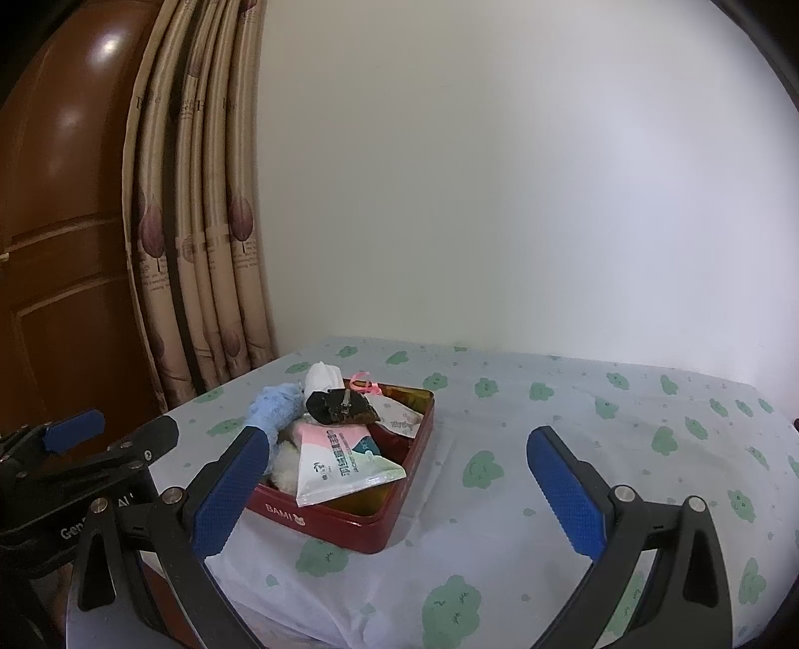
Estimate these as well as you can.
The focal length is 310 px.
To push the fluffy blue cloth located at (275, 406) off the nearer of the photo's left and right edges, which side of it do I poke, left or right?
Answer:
right
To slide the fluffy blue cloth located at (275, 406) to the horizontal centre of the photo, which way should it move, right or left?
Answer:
right
